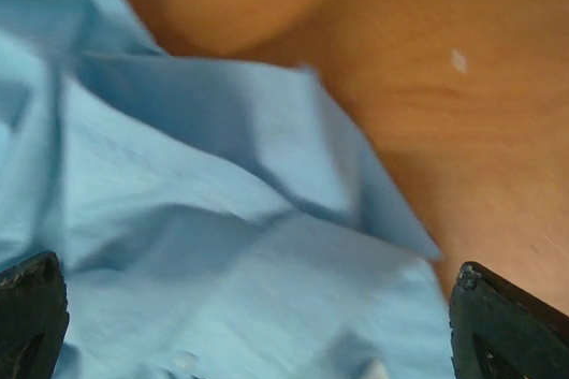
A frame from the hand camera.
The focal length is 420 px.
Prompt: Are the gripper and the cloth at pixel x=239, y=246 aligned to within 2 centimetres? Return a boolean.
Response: False

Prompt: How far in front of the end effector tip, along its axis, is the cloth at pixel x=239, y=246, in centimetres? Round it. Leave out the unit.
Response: 6

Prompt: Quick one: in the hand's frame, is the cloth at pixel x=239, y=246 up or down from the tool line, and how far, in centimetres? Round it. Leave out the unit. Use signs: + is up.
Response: -5

